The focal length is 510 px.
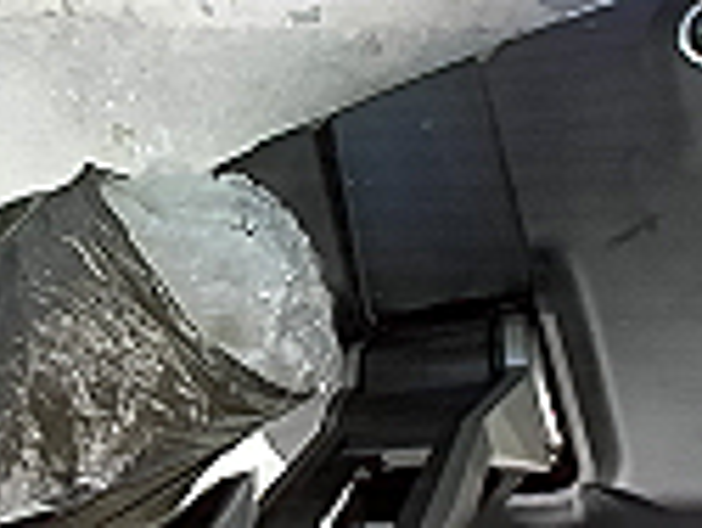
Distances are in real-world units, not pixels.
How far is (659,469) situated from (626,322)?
0.127m

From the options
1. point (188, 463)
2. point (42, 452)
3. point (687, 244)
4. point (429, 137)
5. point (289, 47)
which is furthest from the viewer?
point (289, 47)

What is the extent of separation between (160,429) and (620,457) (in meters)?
0.378

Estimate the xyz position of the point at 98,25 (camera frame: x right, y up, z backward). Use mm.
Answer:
(-481, 455, -958)

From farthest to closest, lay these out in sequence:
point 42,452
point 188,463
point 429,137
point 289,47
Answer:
point 289,47, point 429,137, point 188,463, point 42,452

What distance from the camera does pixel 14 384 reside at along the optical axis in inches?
10.66

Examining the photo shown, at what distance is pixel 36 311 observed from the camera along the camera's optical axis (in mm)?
278

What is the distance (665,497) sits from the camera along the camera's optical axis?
0.414m

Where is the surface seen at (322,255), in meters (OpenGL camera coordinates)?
(-0.032, 0.009, -0.569)

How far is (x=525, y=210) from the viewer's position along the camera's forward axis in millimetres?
447

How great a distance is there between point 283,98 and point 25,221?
1.928 feet

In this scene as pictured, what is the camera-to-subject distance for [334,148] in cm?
57.6

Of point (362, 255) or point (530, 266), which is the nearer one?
point (530, 266)

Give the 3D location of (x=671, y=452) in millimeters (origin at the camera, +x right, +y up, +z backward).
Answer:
(267, -157, -424)

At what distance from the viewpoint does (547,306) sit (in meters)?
0.442

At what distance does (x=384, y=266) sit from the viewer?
1.843 feet

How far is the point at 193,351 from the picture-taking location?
0.291m

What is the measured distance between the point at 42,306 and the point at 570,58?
0.423 metres

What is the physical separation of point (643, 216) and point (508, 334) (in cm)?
14.7

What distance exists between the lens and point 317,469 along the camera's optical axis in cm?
35.2

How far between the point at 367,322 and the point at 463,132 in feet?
0.744

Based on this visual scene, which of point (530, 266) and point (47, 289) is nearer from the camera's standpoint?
point (47, 289)

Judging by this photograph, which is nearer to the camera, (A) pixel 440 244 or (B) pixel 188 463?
(B) pixel 188 463
